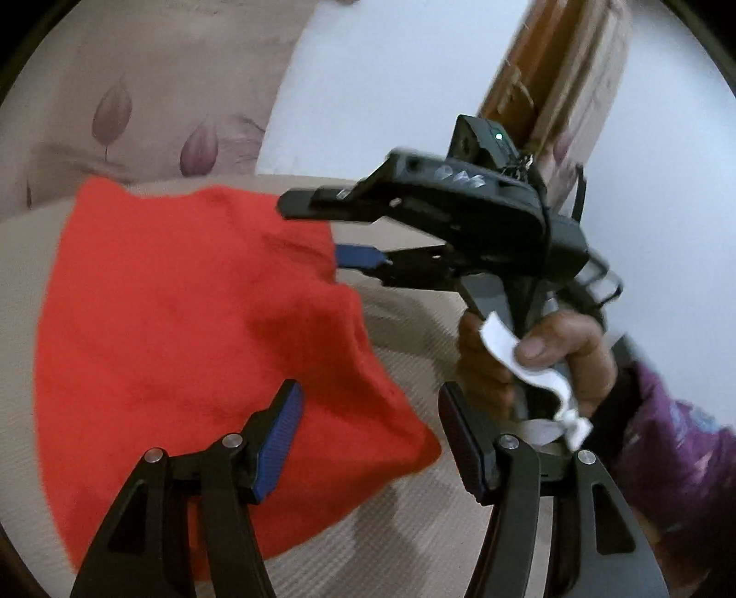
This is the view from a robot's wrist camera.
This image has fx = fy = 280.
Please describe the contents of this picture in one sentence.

A red piece of fabric lies on a beige textured surface while a person in a purple sleeve holds a black gripper device beside it, with black gripper fingers visible at the bottom edge.

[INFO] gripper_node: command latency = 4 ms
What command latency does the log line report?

The reported command latency is 4 ms.

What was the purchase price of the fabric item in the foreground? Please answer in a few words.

Cannot be determined from the photo.

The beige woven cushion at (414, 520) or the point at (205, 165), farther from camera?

the point at (205, 165)

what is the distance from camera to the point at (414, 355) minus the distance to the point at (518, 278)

approx. 10.0 cm

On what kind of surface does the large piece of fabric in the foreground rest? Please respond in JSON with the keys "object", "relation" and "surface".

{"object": "red fabric", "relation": "on", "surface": "beige textured surface"}

